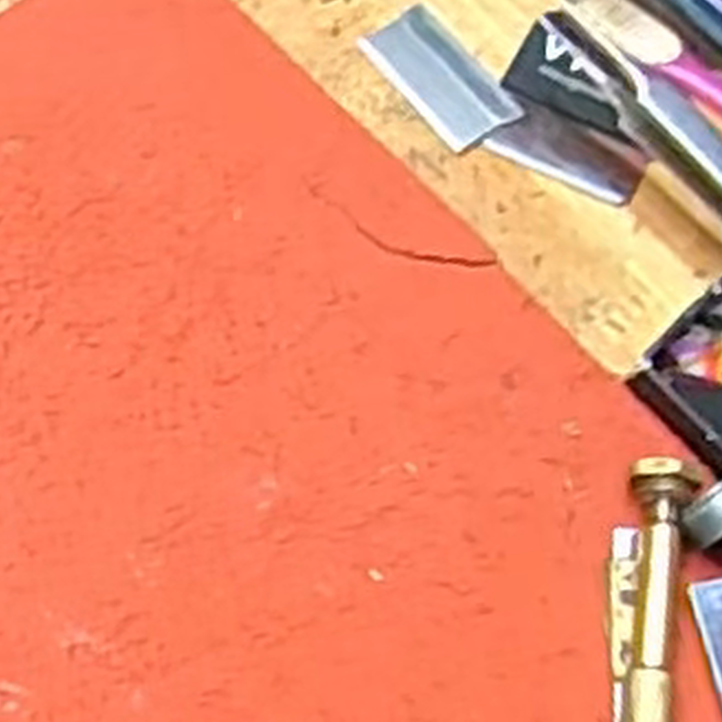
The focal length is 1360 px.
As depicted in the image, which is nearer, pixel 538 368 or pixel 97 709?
pixel 97 709

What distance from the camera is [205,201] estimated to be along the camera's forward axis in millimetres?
303

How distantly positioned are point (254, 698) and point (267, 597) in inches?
0.79

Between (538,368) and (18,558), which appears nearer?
(18,558)

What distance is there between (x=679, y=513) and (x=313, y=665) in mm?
77

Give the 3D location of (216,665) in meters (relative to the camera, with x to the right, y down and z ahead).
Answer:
(-0.028, 0.060, 0.264)

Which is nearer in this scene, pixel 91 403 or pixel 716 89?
pixel 91 403

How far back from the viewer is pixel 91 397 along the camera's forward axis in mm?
284

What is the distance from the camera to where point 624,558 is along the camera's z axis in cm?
28.0

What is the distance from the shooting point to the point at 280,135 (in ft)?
1.022

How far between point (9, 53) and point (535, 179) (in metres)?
0.127

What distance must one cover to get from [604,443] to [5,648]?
129 mm

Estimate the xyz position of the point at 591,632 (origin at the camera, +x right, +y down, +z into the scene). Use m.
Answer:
(0.044, 0.054, 0.277)

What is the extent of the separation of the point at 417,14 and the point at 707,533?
141 mm

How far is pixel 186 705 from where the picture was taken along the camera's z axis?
26.1 cm

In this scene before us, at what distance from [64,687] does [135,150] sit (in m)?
0.122

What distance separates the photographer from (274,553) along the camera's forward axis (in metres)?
0.274

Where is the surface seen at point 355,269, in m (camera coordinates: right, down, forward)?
(-0.002, -0.020, 0.301)

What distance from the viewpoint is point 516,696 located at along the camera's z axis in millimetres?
270

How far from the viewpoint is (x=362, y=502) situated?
0.281 meters

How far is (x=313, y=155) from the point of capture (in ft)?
1.018
